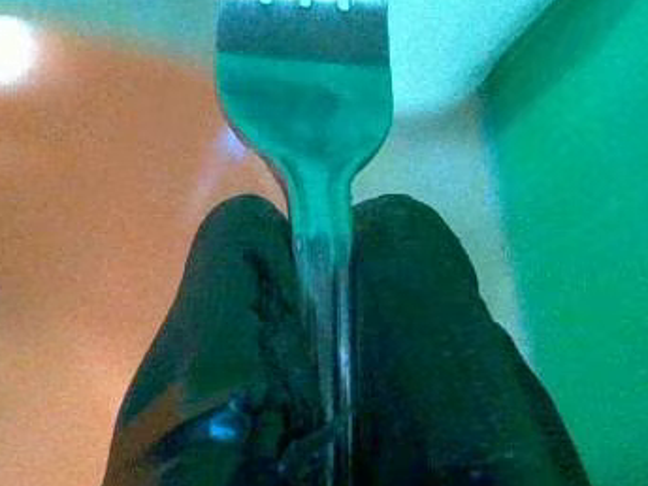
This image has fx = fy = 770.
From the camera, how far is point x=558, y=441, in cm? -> 6.5 cm.
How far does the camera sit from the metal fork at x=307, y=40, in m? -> 0.109 m.
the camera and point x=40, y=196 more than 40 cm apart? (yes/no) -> No.
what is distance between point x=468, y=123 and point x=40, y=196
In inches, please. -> 6.0 in.
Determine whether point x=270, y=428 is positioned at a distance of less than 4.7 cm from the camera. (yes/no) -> No.
